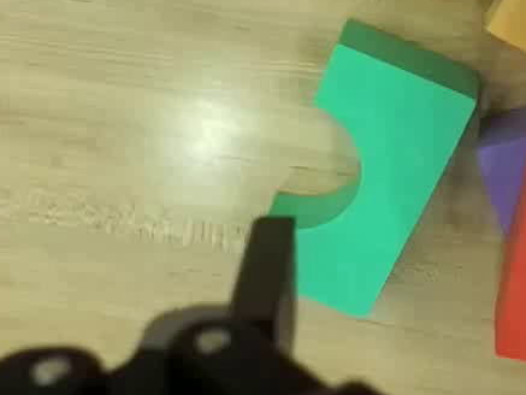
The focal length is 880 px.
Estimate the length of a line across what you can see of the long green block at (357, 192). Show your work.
Physical size ≈ 15.3 cm
Endpoints: (315, 298), (417, 46)
Size in pixels = √((417 - 315)² + (298 - 46)²) = 272 px
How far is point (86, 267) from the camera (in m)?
0.558
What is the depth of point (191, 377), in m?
0.107
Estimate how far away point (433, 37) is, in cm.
45.9
